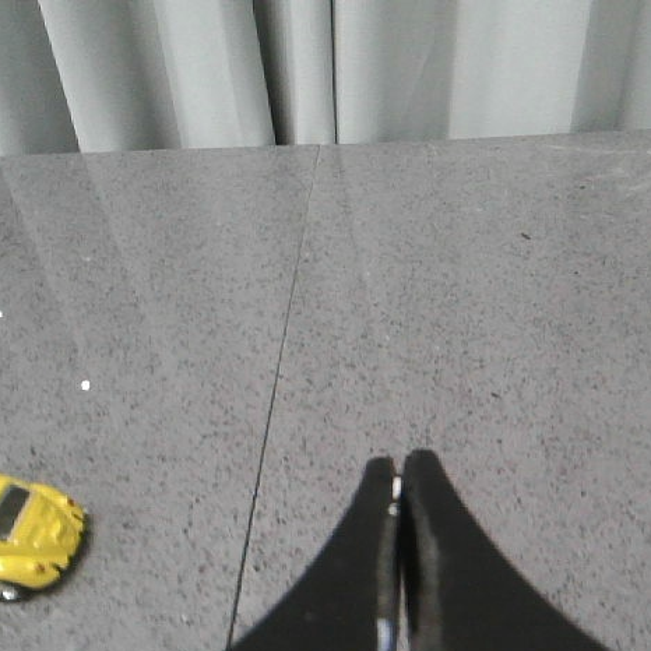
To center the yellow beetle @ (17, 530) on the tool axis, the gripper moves 159 mm to the left and 109 mm down.
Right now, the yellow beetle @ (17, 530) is 235 mm from the gripper tips.
